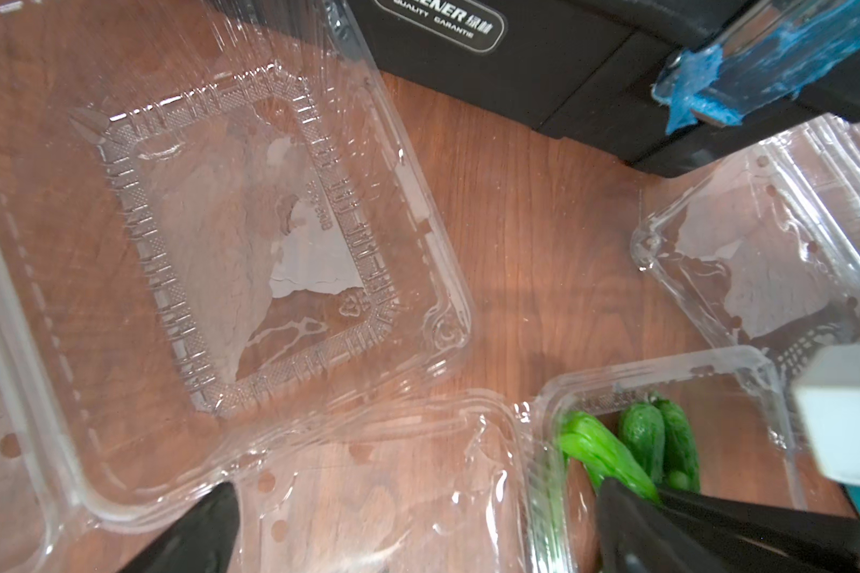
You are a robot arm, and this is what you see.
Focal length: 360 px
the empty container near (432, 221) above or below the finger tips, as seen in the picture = above
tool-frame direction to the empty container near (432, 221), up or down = up
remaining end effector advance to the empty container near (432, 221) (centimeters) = 12.7
